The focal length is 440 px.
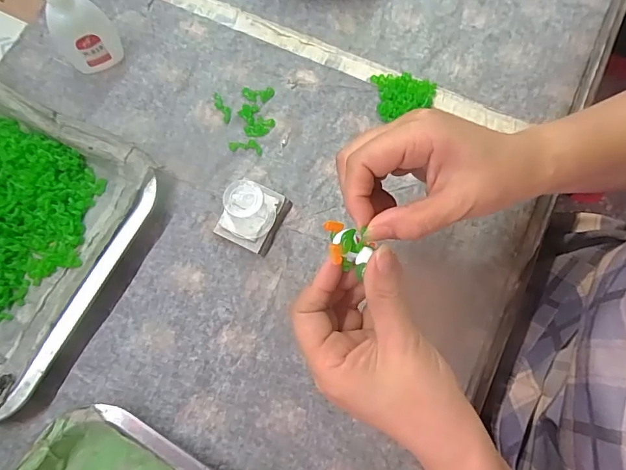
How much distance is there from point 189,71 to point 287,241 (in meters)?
0.17

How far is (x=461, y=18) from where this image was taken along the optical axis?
1.281ft

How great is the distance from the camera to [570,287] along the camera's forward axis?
0.38 metres

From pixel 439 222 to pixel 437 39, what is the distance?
234 mm

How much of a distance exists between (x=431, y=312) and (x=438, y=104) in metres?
0.18

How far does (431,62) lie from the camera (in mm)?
378

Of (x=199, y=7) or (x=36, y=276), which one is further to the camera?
(x=199, y=7)

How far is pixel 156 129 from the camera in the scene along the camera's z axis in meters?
0.36

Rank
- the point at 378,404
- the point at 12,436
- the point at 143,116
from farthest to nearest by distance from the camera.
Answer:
1. the point at 143,116
2. the point at 12,436
3. the point at 378,404

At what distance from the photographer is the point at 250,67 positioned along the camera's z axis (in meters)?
0.38

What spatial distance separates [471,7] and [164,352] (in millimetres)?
392

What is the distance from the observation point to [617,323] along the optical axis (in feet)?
0.79

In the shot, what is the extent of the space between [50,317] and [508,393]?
0.36m

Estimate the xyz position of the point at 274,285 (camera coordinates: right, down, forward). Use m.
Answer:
(-0.029, 0.038, 0.325)

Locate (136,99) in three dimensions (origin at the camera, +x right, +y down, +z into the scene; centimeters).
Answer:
(-14.9, -11.4, 36.7)

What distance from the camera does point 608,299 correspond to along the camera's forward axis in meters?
0.25

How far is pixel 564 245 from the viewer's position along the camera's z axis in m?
0.41

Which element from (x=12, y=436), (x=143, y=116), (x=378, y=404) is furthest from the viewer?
(x=143, y=116)

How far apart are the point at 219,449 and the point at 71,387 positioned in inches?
4.43

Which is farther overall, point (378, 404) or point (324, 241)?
point (324, 241)

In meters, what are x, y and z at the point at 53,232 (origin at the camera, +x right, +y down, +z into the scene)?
(-0.194, -0.002, 0.325)

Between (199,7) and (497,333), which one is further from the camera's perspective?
(199,7)

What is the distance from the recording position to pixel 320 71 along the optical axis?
1.233 ft
